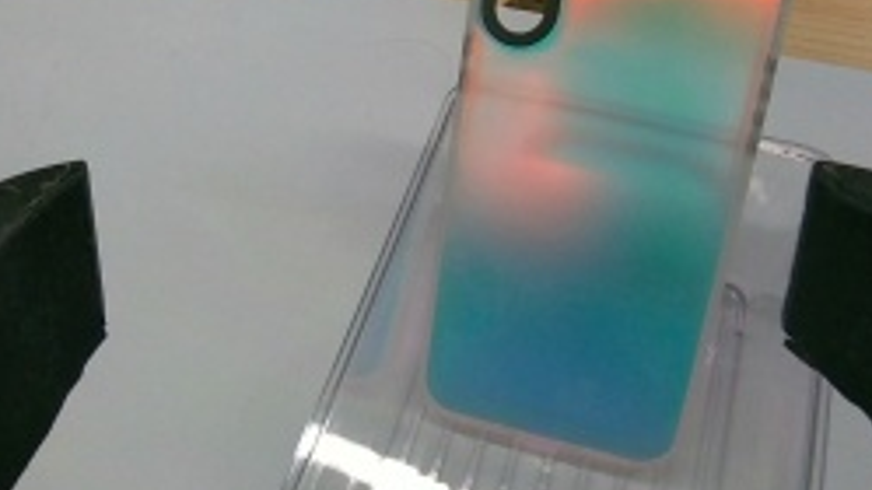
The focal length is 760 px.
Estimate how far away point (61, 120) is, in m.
0.321
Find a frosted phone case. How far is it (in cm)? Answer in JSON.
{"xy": [607, 99], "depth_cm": 18.6}
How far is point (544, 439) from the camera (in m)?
0.217
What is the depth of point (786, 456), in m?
0.211
